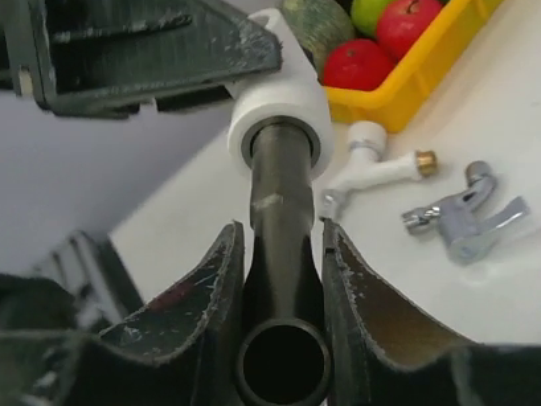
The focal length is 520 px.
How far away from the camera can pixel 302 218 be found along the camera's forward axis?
0.480 feet

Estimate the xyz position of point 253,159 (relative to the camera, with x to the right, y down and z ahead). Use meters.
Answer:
(-0.006, -0.015, 0.178)

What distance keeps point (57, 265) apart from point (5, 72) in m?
0.546

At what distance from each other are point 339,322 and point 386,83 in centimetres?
41.6

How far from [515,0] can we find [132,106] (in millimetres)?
502

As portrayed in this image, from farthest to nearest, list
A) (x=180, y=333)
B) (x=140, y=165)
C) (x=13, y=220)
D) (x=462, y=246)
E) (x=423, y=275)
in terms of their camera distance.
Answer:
(x=140, y=165)
(x=13, y=220)
(x=423, y=275)
(x=462, y=246)
(x=180, y=333)

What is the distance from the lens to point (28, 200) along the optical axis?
0.699 metres

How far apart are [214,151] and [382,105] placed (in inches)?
11.30

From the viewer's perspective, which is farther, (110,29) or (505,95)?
(505,95)

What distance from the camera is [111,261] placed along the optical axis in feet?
2.162

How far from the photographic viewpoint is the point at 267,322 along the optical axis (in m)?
0.111

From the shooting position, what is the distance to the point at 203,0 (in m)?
0.177

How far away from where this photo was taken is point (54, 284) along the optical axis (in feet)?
1.436

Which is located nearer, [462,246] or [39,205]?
[462,246]

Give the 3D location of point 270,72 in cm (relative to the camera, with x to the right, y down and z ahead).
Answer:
(0.0, -4.5, 17.7)

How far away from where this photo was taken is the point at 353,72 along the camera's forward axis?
51.5cm

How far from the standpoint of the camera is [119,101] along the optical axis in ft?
0.611

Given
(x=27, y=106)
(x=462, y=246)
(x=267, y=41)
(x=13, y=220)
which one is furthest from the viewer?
(x=13, y=220)

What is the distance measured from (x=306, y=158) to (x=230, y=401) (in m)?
0.099

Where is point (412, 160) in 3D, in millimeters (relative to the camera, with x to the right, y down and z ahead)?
(123, -37, 444)

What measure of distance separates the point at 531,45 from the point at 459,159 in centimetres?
15.5

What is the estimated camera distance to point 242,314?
0.359 feet

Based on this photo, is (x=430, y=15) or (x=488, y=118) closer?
(x=488, y=118)
